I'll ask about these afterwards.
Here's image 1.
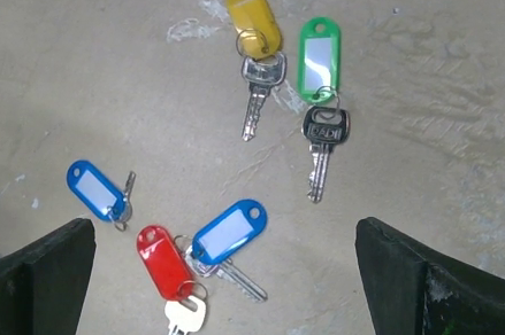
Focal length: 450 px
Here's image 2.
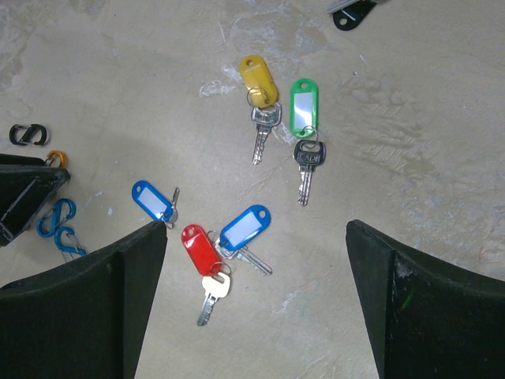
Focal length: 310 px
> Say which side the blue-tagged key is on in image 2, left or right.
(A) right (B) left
(B) left
